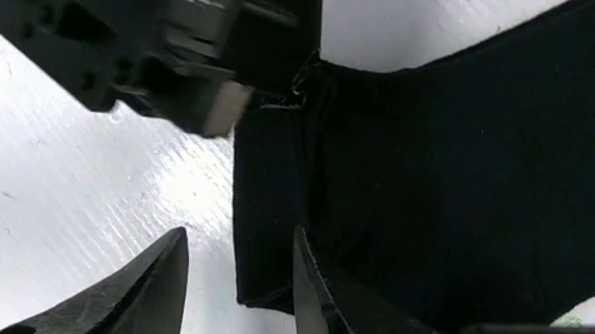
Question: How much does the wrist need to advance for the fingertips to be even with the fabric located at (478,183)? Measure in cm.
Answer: 2.1

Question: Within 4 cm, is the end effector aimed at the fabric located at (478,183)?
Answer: no

